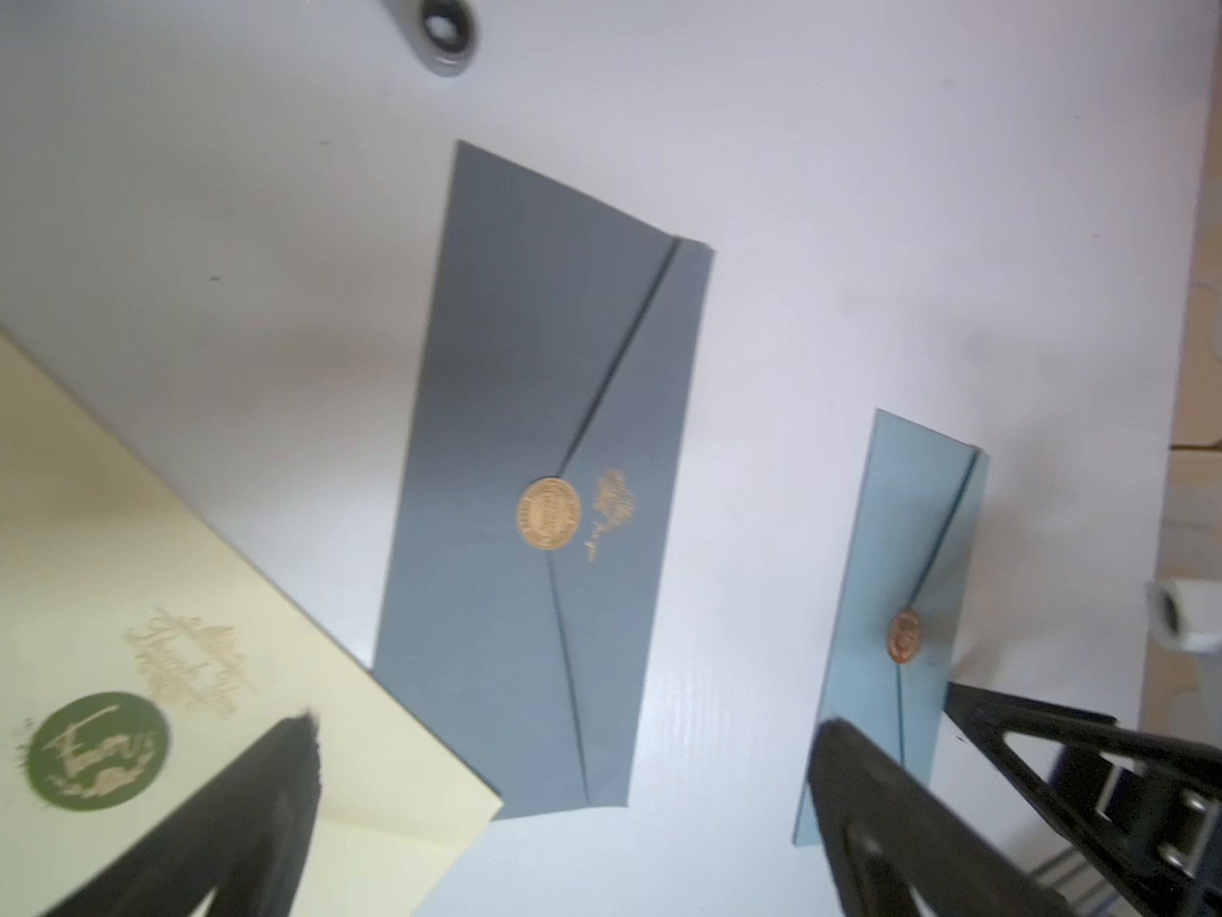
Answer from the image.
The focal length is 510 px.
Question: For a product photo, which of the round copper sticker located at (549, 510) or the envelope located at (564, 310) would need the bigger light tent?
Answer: The envelope

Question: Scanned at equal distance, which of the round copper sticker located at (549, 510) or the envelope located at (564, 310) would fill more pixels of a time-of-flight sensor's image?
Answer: The envelope

